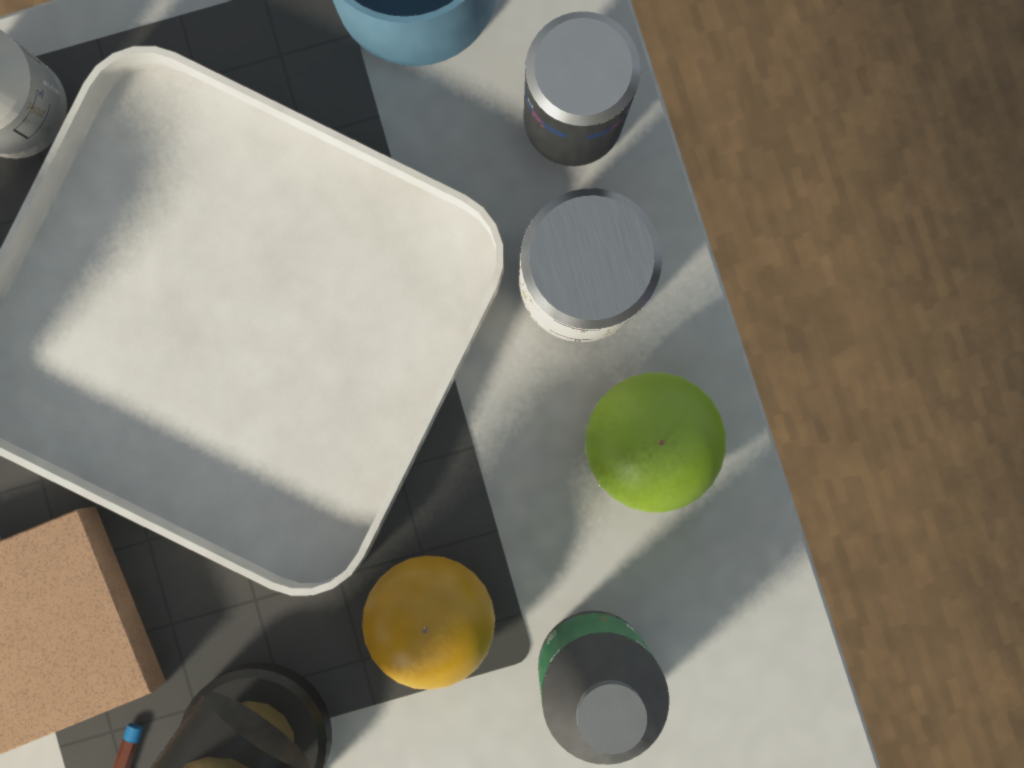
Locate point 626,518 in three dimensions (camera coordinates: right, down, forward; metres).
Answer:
(0.061, 0.071, 0.953)

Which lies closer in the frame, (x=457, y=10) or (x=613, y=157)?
(x=457, y=10)

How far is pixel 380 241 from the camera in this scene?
3.128 feet

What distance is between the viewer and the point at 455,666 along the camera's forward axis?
89.6 centimetres

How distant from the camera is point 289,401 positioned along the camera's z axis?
951 mm

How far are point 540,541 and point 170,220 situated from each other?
0.26 metres

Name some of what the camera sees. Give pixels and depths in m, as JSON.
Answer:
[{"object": "can", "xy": [588, 264], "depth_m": 0.835}, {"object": "bottle", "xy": [601, 688], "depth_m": 0.774}]

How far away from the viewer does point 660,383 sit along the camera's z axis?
90.2cm

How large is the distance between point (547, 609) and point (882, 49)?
42.19 inches

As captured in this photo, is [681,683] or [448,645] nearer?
[448,645]

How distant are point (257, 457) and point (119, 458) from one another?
73 mm

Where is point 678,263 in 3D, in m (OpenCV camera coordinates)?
(0.088, -0.064, 0.957)

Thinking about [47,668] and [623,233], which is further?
[47,668]

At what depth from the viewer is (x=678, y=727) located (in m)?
0.95

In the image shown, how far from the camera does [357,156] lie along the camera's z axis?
951 millimetres

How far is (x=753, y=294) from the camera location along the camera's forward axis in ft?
6.04

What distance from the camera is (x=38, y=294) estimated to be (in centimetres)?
95.2

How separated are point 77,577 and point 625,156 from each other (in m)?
0.36
